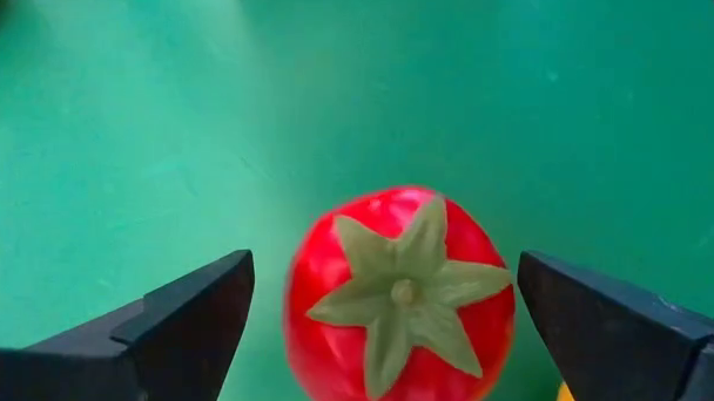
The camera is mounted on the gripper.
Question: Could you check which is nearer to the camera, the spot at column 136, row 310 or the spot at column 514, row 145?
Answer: spot at column 136, row 310

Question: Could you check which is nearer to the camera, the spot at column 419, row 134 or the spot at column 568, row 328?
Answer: spot at column 568, row 328

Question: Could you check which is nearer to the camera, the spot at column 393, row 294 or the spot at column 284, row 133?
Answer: spot at column 393, row 294

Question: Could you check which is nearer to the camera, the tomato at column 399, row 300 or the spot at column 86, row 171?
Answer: tomato at column 399, row 300

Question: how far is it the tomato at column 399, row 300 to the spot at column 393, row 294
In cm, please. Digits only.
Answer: 0.2

